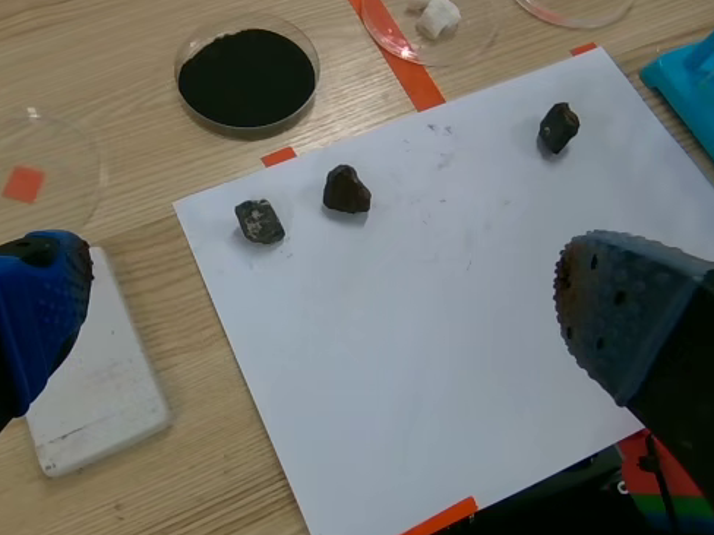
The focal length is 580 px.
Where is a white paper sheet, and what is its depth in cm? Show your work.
Location: (414, 380)
Endpoints: (413, 115), (562, 468)
Apparent size = √((562 - 413)² + (468 - 115)²) = 383 px
Physical size ≈ 21.2 cm
Depth = focal length × physical size / apparent size = 580 × 21.2 / 383 = 32.1 cm
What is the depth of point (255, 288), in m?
0.310
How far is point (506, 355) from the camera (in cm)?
29.9
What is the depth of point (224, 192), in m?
0.331
